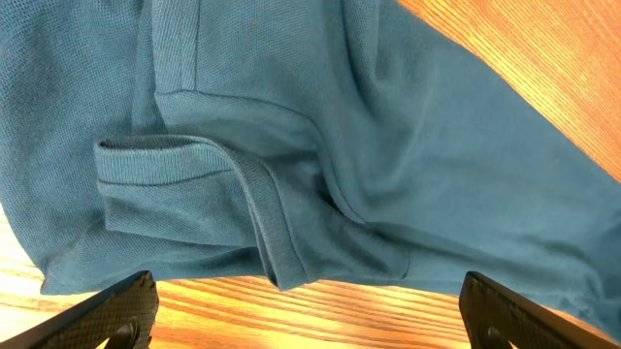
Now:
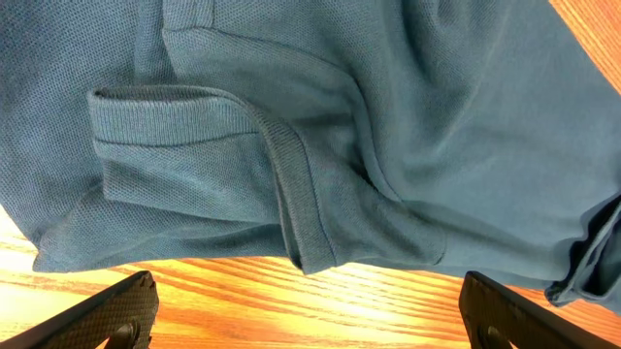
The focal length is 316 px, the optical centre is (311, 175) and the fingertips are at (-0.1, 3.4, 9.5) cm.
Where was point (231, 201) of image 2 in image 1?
[213, 228]
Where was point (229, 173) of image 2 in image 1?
[211, 204]
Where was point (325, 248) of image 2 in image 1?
[297, 267]
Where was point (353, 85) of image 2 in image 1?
[314, 128]
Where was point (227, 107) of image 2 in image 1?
[208, 151]
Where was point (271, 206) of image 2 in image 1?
[248, 232]
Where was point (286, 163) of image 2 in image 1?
[258, 195]
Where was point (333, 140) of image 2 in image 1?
[300, 173]
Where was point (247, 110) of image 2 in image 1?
[224, 153]
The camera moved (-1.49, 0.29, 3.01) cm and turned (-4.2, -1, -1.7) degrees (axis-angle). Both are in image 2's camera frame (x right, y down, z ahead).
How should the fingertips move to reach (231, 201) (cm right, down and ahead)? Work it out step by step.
Same point in image 1: (213, 228)
Lens distortion: small
With the camera's turn undone = (213, 228) rotated by (4.2, 1, 1.7) degrees = (219, 201)
Shift in x = 219 - 231 = -12 px
Pixels from centre = 219 - 311 = -92 px
Depth = (focal length * move right - pixels from centre * move ahead) / shift = (316 * (-1.49) - (-92) * 3.01) / (-12) = (-470.84 - (-276.92)) / (-12) = -193.92 / (-12) = 16.2 cm
Right of the camera = (x - centre x) * depth / focal length = (231 - 311) * 16.2 / 316 = -4.1 cm
Down from the camera = (y - centre y) * depth / focal length = (201 - 175) * 16.2 / 316 = 1.3 cm
From the fingertips = (right, down, depth) - fingertips = (-4.1, 1.3, 16.2) - (-0.1, 3.4, 9.5) = (-4.0, -2.1, 6.7) cm
Between the fingers? no
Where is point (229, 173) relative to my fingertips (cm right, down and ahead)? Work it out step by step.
Same point in image 1: (211, 204)
Lens distortion: small
With the camera's turn undone = (211, 204) rotated by (4.2, 1, 1.7) degrees = (217, 178)
Shift in x = 217 - 229 = -12 px
Pixels from centre = 217 - 311 = -94 px
Depth = (focal length * move right - pixels from centre * move ahead) / shift = (316 * (-1.49) - (-94) * 3.01) / (-12) = (-470.84 - (-282.94)) / (-12) = -187.9 / (-12) = 15.7 cm
Right of the camera = (x - centre x) * depth / focal length = (229 - 311) * 15.7 / 316 = -4.1 cm
Down from the camera = (y - centre y) * depth / focal length = (173 - 175) * 15.7 / 316 = -0.1 cm
From the fingertips = (right, down, depth) - fingertips = (-4.1, -0.1, 15.7) - (-0.1, 3.4, 9.5) = (-4.0, -3.5, 6.2) cm
Between the fingers? no
